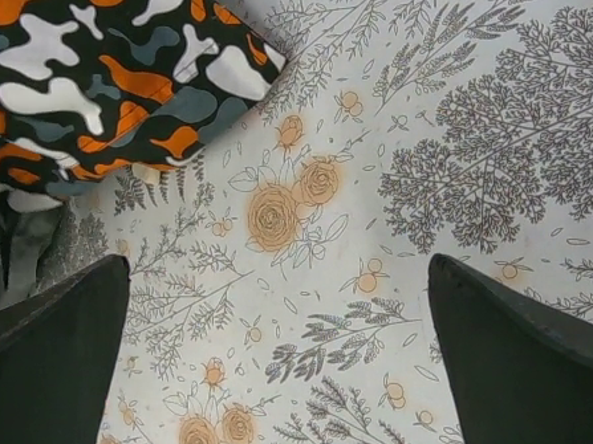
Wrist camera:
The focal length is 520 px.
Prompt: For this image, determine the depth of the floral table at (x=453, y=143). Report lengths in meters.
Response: 0.270 meters

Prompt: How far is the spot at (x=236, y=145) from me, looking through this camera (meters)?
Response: 0.354 meters

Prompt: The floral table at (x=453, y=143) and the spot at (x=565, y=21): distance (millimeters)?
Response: 76 millimeters

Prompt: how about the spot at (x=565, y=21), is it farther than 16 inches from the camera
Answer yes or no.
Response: No

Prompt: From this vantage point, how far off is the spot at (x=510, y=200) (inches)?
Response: 10.0 inches

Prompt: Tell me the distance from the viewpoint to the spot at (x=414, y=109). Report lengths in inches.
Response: 11.1 inches

